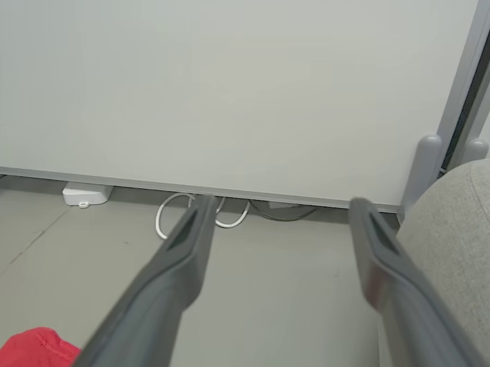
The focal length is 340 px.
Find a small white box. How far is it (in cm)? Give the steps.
Position in the image: (84, 194)
Edge pixels: (63, 193), (108, 198)
Apparent size = √((108 - 63)² + (198 - 193)²) = 45 px
True size ≈ 9.6 cm
Distance from the camera = focal length · true size / apparent size = 340 · 9.6 / 45 = 72.5 cm
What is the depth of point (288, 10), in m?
0.501
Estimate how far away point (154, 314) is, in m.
0.070
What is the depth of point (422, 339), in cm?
6.3
